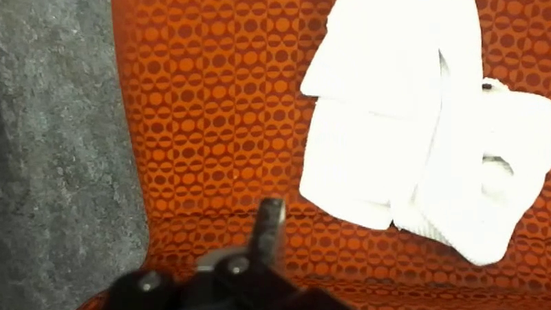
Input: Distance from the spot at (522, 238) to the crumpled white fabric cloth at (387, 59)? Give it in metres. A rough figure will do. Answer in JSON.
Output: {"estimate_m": 0.23}
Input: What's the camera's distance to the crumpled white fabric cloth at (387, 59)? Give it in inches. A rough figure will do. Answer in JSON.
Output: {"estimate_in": 17}
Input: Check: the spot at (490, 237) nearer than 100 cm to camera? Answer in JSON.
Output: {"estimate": true}
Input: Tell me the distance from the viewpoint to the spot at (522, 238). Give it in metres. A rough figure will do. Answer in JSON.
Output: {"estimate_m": 0.48}
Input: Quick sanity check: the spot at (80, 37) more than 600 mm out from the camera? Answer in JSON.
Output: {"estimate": true}
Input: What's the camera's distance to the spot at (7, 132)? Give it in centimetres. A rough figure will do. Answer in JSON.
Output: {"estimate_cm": 119}
